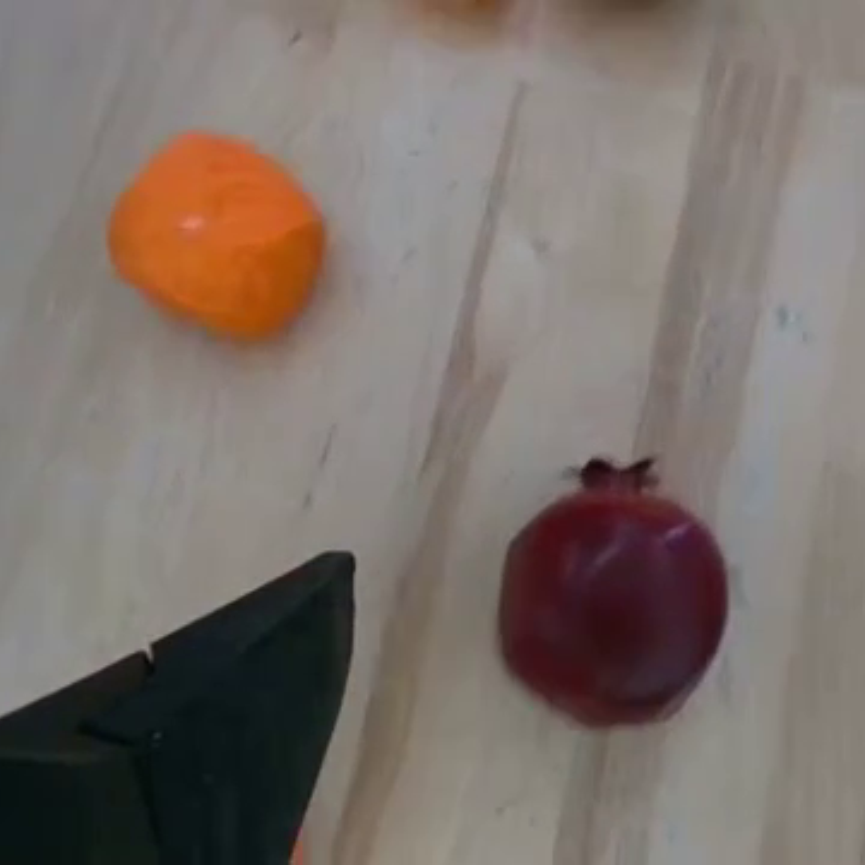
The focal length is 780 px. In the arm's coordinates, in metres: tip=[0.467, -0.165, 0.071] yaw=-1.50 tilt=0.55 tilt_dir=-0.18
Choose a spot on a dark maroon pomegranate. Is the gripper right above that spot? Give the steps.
Dark maroon pomegranate: pixel (609, 599)
Where the gripper would land: (569, 578)
Gap right in the picture ~ 0.007 m
Gap up in the picture ~ -0.003 m
Picture right, in the arm's axes = (cos(yaw), sin(yaw)) = (cos(-1.50), sin(-1.50)) = (0.071, -0.997)
Picture up, in the arm's axes = (-sin(yaw), cos(yaw)) = (0.997, 0.071)
Move = gap right * picture right + gap up * picture up = 0.007 * (0.071, -0.997) + (-0.003) * (0.997, 0.071) = (-0.002, -0.007) m
New position = tip + move = (0.467, -0.165) + (-0.002, -0.007) = (0.465, -0.172) m
Length of the move = sqrt((-0.002)**2 + (-0.007)**2) = 0.007 m
Lined up (within 0.02 m)? 0.007 < 0.02, so yes
